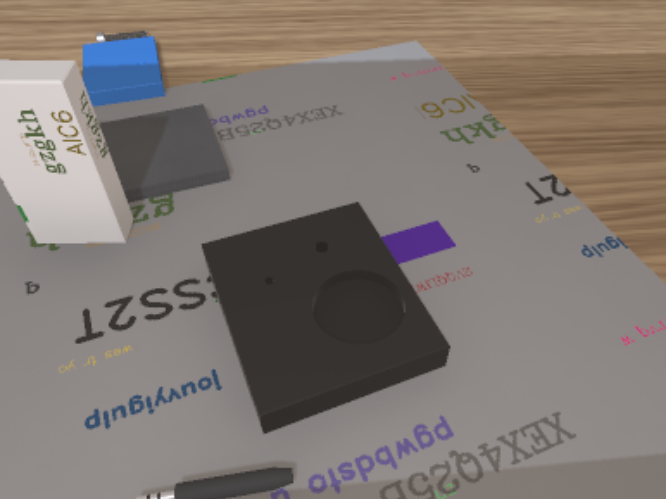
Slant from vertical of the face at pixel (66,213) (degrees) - 0°
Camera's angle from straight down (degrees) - 44°
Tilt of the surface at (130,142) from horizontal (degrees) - 0°
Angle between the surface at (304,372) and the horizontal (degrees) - 0°
